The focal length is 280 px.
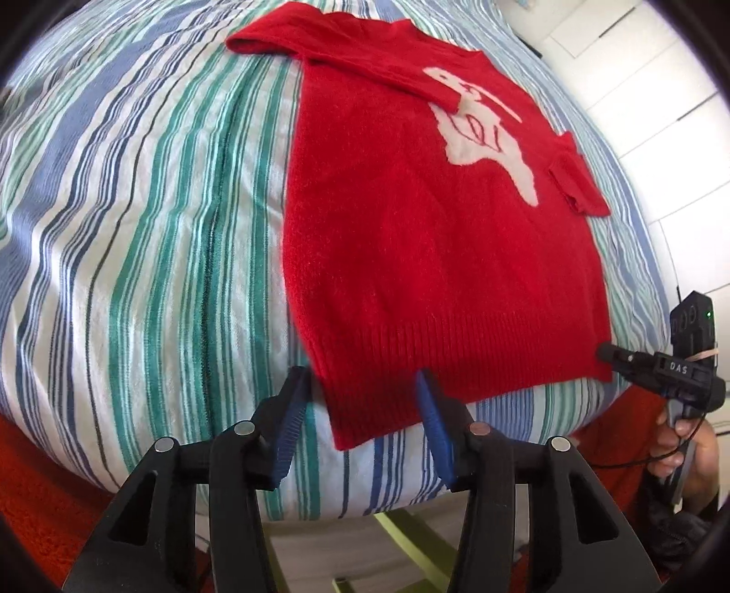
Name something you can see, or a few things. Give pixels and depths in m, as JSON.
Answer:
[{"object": "ribbed hem", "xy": [411, 365], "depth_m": 0.127}]

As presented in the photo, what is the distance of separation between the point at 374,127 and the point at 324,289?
12.4 cm

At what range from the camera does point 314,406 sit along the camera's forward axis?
0.11 metres

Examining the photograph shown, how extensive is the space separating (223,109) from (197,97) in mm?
27

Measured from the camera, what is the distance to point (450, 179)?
17.2 cm

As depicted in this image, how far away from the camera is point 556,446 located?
0.197 feet

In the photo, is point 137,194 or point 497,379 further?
point 497,379

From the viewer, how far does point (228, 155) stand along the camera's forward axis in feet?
0.40

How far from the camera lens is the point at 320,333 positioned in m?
0.12

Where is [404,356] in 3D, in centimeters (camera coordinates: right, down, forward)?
(1.9, 2.6, 12.7)

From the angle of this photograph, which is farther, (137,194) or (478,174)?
(478,174)

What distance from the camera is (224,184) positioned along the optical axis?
11.9 cm

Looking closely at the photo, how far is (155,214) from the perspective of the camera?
10.4 cm

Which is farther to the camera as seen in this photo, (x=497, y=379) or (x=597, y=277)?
(x=597, y=277)

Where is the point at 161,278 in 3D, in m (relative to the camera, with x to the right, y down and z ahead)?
(-0.087, -0.010, 0.099)

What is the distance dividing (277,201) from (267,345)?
0.229 feet

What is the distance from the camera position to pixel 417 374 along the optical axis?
123 millimetres

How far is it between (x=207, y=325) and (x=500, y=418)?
16.0cm
